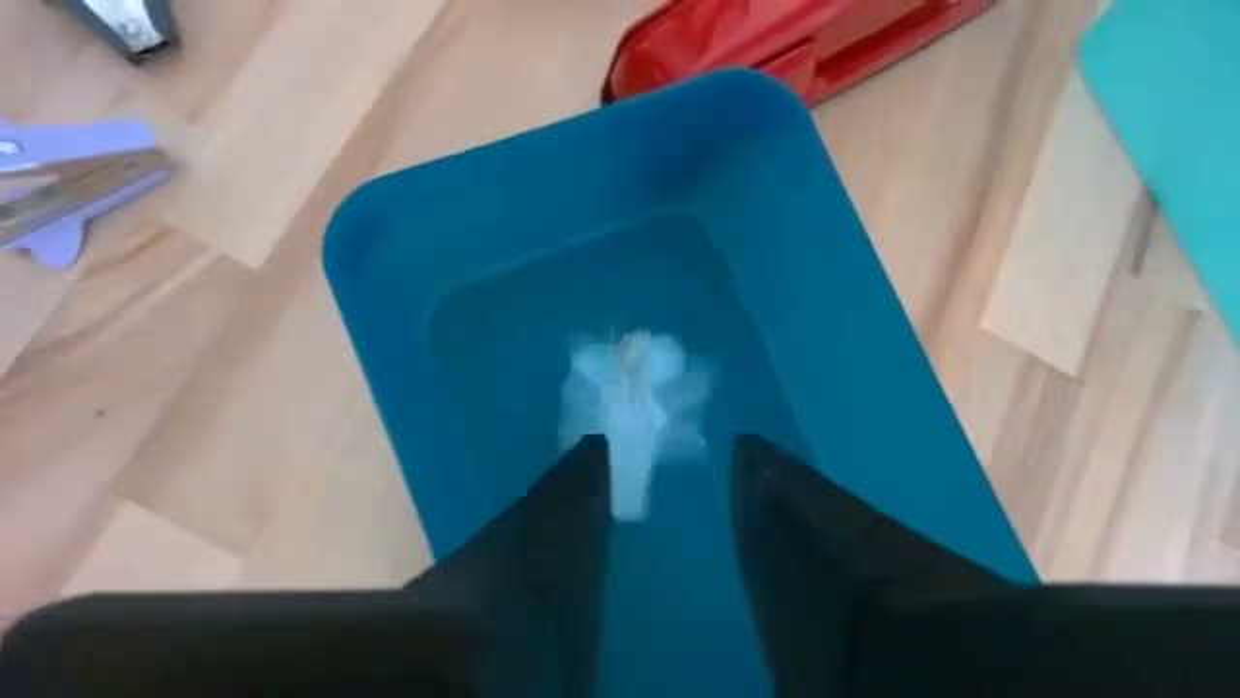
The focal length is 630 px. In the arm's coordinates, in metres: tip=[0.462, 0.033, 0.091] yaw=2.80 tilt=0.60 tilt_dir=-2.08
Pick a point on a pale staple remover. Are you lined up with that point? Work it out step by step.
Pale staple remover: pixel (630, 404)
Going straight down, the gripper lands at: (612, 478)
Offset right in the image ≈ 0.006 m
Offset up in the image ≈ 0.024 m
Image right, in the arm's axes = (cos(yaw), sin(yaw)) = (cos(2.80), sin(2.80)) = (-0.942, 0.335)
Image up, in the arm's axes = (-sin(yaw), cos(yaw)) = (-0.335, -0.942)
Move = offset right · image right + offset up · image up = 0.006 · (-0.942, 0.335) + 0.024 · (-0.335, -0.942) = (-0.014, -0.021) m
Target = tip + move = (0.462, 0.033) + (-0.014, -0.021) = (0.448, 0.012) m
Length of the move = √((-0.014)² + (-0.021)²) = 0.025 m
Lined up (within 0.02 m)? 0.025 ≥ 0.02, so no
